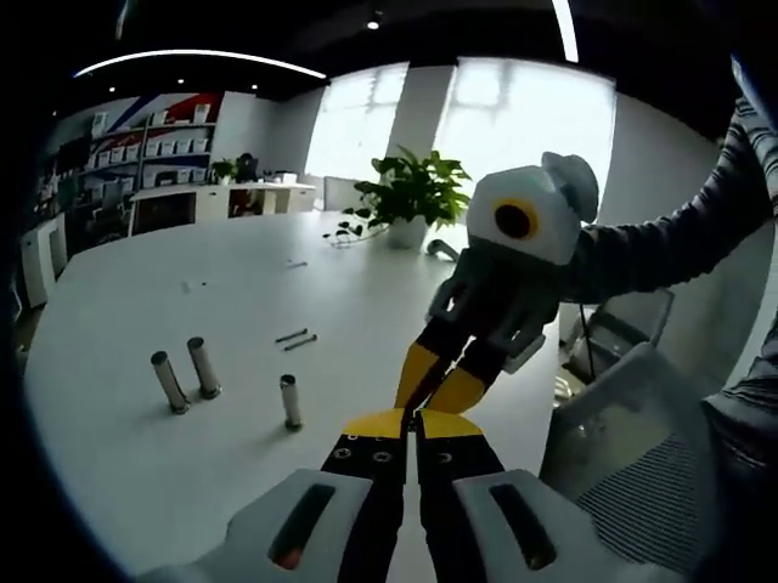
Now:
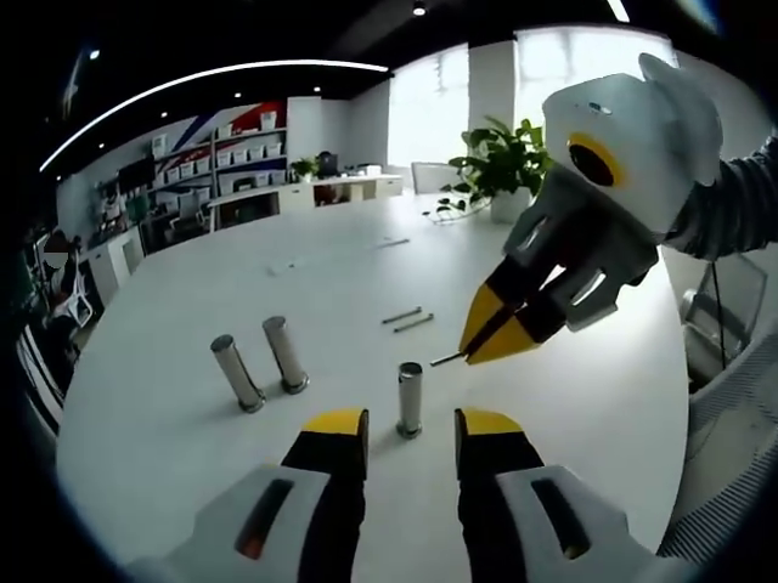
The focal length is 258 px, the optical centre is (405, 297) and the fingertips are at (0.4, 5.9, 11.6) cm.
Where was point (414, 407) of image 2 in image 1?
[294, 407]
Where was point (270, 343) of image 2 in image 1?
[192, 358]
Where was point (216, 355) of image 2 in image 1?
[155, 367]
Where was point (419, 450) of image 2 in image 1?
[302, 440]
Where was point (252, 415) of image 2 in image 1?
[180, 417]
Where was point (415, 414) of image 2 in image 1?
[295, 413]
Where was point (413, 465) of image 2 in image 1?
[300, 452]
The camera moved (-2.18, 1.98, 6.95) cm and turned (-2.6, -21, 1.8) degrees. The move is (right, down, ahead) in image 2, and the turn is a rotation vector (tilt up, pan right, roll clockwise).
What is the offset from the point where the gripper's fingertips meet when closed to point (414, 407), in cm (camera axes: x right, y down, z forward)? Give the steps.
Same point in image 1: (294, 407)
Lens distortion: too large to triangulate
Depth ≈ 14.7 cm
Right of the camera ≈ 0.6 cm
Down from the camera ≈ 6.7 cm
From the fingertips = (right, down, depth) - fingertips = (0.6, 6.7, 14.7) - (0.4, 5.9, 11.6) = (0.2, 0.8, 3.1) cm
Between the fingers? no
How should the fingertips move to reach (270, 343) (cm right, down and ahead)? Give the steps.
Same point in image 1: (192, 358)
Lens distortion: too large to triangulate
Depth ≈ 16.8 cm
Right of the camera ≈ -9.8 cm
Down from the camera ≈ 3.4 cm
From the fingertips = (right, down, depth) - fingertips = (-9.8, 3.4, 16.8) - (0.4, 5.9, 11.6) = (-10.2, -2.5, 5.2) cm
Between the fingers? no
